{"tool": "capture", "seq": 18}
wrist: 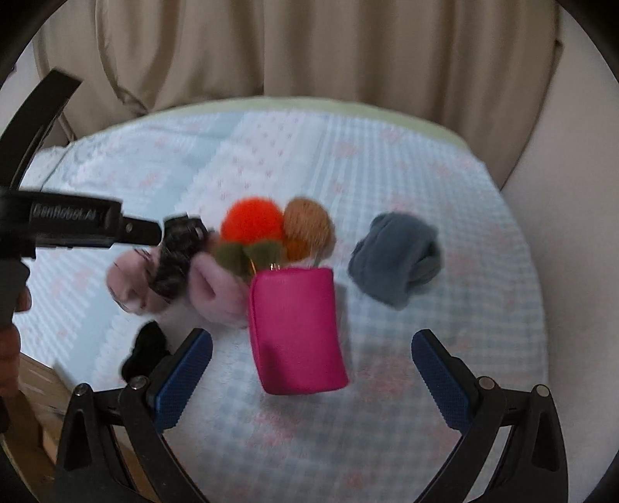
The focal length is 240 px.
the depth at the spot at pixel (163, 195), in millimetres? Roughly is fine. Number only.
340
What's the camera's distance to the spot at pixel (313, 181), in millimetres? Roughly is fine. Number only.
342
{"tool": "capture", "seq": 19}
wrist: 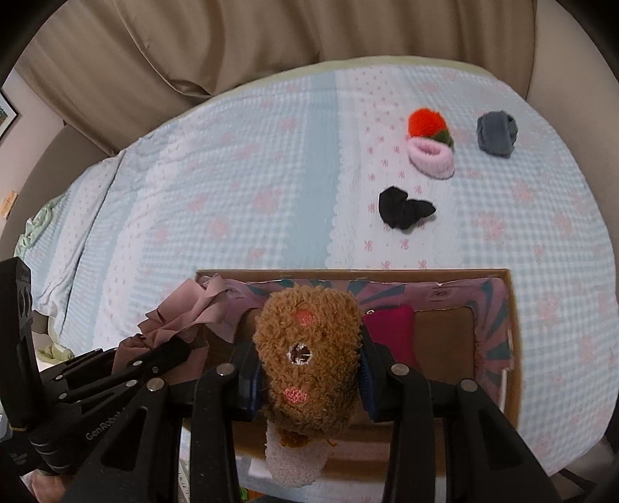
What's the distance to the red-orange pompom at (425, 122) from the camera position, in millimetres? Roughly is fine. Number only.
284
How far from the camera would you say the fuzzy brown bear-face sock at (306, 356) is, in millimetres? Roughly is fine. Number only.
83
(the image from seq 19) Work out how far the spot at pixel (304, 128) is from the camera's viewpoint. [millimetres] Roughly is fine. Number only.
427
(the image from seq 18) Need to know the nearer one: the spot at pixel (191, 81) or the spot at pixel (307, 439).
spot at pixel (307, 439)
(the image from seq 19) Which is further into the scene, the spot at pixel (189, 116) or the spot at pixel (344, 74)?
spot at pixel (189, 116)
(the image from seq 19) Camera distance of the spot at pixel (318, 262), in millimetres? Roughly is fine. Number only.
303
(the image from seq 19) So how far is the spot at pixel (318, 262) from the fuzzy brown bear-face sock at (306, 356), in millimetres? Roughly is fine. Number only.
224
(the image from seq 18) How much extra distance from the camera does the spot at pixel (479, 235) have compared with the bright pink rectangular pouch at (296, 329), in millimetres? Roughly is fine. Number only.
118
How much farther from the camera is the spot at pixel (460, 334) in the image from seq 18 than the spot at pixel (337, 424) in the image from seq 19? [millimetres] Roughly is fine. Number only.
140
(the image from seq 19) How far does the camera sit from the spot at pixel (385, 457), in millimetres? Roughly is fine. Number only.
137
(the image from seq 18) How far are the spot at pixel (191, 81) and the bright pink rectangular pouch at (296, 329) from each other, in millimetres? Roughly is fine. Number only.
791
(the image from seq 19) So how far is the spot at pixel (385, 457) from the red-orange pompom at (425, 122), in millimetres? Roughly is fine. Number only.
418
